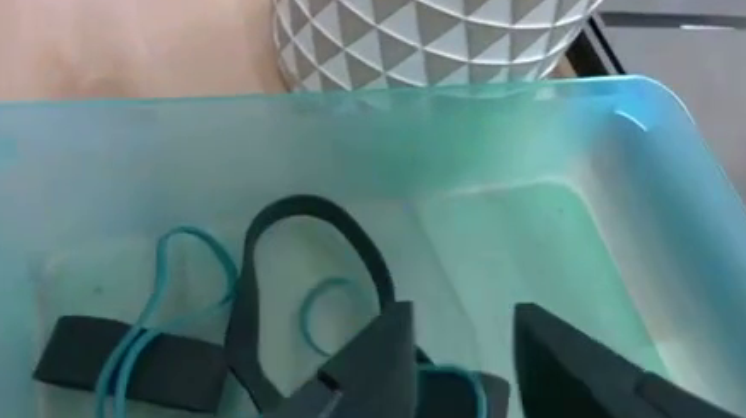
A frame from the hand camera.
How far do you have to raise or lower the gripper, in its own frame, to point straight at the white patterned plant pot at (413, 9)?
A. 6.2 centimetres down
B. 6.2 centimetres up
B.
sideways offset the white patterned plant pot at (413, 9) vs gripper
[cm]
1.4 centimetres to the left.
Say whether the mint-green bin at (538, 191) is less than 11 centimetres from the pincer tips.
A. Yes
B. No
B.
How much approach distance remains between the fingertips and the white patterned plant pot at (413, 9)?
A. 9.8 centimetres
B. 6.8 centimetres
A.
